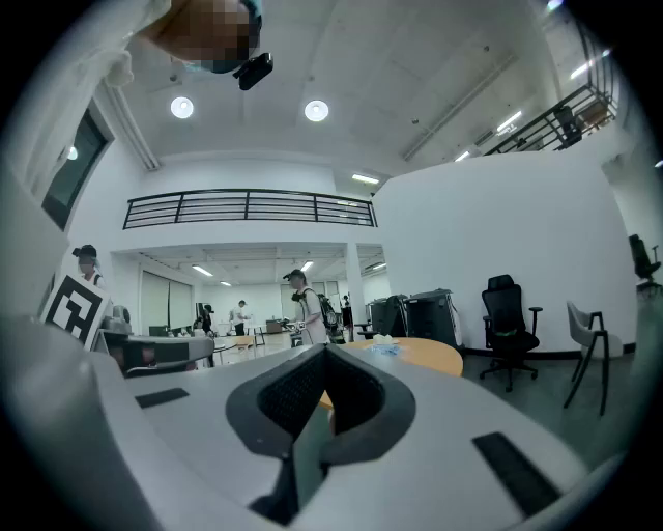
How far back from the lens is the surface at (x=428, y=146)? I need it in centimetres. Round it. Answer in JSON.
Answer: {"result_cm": 436}
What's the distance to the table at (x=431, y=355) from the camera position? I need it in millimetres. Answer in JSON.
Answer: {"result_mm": 776}
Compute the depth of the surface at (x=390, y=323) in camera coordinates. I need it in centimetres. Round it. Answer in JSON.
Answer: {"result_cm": 187}
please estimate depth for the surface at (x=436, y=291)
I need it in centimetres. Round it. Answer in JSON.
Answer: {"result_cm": 189}
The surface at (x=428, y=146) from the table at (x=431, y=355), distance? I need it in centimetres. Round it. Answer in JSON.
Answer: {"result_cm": 697}
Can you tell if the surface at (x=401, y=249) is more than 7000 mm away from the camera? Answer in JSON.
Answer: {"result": false}
